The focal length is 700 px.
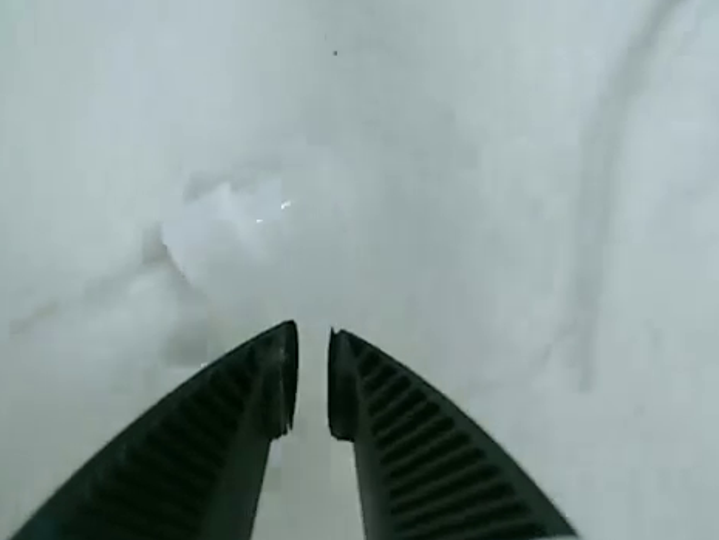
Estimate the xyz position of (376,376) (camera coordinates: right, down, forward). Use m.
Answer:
(0.003, 0.019, 0.123)

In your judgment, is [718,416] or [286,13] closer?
[718,416]

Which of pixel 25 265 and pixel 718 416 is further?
pixel 25 265

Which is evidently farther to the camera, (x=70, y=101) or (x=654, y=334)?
(x=70, y=101)

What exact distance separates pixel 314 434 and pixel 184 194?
0.073m

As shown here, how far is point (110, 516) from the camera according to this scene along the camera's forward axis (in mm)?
87

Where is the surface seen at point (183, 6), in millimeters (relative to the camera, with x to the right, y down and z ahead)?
(-51, -76, 200)

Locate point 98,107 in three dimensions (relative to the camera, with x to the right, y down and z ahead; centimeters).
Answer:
(-7.6, -4.7, 20.2)

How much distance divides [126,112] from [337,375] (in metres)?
0.114

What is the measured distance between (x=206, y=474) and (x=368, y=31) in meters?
0.125

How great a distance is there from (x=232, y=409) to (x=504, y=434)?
66 millimetres

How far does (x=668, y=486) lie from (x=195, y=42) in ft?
0.531

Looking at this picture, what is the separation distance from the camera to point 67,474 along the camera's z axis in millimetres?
180

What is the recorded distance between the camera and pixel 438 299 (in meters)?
0.161

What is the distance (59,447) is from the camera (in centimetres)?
18.2

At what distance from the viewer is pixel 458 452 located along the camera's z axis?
102 mm

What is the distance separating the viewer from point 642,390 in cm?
14.5

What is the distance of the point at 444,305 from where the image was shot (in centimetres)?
16.1

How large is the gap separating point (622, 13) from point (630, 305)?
6.8 cm

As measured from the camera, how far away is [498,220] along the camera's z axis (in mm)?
161

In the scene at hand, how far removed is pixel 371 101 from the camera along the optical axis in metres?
0.176
